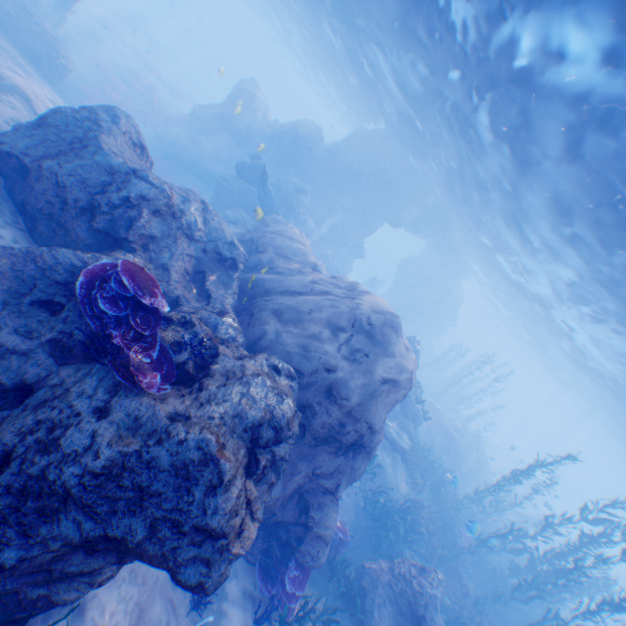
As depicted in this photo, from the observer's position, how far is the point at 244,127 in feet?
82.2

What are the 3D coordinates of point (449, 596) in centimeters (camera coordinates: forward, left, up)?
(1204, -525, -1089)

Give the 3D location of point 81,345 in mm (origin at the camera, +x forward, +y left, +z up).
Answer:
(4262, 3150, -446)

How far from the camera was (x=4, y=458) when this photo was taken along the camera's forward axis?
3.13 meters

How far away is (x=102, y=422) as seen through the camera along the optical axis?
362 centimetres

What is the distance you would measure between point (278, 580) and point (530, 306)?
28507 mm

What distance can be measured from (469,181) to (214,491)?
68.5 ft

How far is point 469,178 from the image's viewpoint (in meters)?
18.5

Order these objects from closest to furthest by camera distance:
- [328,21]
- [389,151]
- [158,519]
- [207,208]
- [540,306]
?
1. [158,519]
2. [207,208]
3. [328,21]
4. [540,306]
5. [389,151]

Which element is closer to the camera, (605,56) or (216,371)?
(216,371)

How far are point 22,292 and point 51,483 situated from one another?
2585 mm

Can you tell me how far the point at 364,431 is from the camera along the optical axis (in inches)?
271

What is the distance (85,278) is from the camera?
15.1ft

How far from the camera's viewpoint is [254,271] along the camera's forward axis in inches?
421

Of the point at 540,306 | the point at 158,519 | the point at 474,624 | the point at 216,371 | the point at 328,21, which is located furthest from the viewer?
the point at 540,306

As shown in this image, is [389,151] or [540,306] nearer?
[540,306]

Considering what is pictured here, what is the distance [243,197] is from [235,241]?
43.9 feet

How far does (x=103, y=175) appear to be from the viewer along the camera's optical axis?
6.54 m

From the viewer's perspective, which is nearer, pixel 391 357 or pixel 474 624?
pixel 391 357

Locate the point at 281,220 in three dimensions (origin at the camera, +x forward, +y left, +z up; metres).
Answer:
(14.77, 1.50, 4.36)

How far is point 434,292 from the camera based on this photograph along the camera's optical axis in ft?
126

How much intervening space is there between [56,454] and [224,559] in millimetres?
2197

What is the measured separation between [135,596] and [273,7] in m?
43.5
